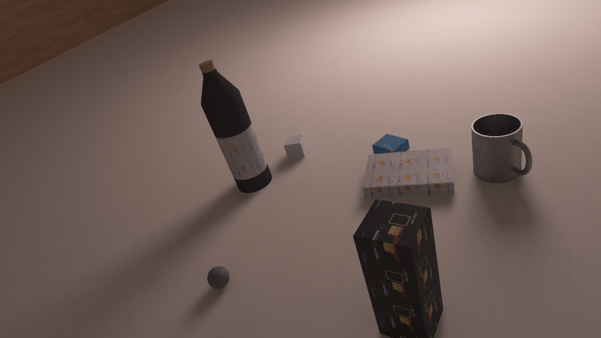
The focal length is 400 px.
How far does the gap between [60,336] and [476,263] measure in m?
0.741

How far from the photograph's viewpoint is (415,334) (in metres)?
0.524

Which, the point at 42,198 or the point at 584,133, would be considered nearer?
the point at 584,133

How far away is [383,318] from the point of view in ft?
1.776

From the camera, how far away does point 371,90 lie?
1240 millimetres

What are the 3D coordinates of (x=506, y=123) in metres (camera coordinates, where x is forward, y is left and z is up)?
(0.758, -0.391, 0.086)

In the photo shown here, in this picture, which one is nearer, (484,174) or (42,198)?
(484,174)

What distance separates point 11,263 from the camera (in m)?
0.988

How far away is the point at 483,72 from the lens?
44.67 inches

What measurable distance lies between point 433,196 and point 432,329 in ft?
0.977

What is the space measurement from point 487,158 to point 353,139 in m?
0.364

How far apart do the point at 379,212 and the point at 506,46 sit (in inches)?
39.92

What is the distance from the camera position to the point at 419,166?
0.813m

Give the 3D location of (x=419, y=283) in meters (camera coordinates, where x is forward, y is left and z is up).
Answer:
(0.465, -0.138, -0.133)

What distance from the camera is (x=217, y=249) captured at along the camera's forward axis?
2.680ft

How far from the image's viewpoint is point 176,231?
2.980ft

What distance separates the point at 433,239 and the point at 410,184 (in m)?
0.289

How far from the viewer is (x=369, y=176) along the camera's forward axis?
0.831m

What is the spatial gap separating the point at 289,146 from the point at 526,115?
1.817 ft

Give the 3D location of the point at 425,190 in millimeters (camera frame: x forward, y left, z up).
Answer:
(772, -241, -41)

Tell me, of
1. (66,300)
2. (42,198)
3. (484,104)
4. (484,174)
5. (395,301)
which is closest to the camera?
(395,301)

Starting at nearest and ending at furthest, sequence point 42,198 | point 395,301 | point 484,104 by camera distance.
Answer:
point 395,301 < point 484,104 < point 42,198
